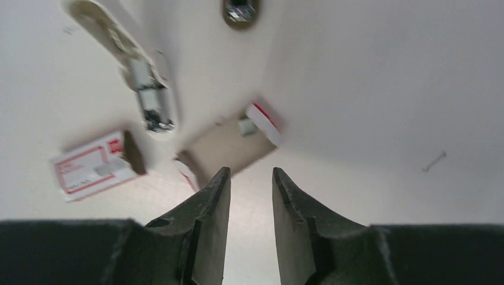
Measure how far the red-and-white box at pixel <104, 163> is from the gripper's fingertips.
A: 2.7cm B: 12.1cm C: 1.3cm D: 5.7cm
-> B
